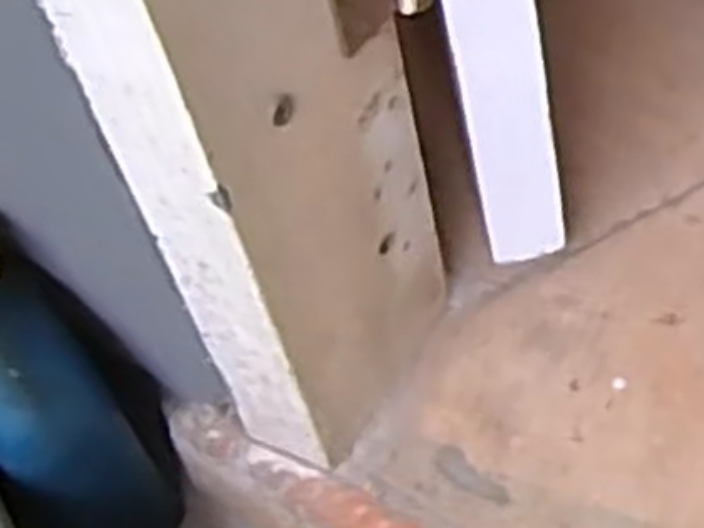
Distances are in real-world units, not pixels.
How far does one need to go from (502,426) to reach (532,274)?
86mm

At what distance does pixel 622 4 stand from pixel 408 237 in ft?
0.850

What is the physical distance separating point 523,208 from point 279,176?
0.542ft

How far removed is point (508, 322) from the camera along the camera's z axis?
0.579m

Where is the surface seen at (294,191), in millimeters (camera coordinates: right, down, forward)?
(-20, -25, 434)

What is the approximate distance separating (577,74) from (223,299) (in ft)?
0.949

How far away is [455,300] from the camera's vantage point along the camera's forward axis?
1.952 feet

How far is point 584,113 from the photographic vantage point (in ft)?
2.119

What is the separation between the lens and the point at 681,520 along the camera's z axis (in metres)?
0.501

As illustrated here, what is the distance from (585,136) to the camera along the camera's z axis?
63.3 cm

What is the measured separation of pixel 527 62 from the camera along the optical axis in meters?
0.485

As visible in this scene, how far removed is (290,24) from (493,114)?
129 millimetres

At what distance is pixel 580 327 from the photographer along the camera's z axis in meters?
0.567

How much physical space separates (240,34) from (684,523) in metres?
0.273

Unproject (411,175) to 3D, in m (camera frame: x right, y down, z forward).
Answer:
(0.025, -0.037, 0.508)

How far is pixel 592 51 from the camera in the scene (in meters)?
0.679

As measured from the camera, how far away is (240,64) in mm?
387

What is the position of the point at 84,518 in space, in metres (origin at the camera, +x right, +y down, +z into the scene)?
(-0.116, 0.112, 0.566)
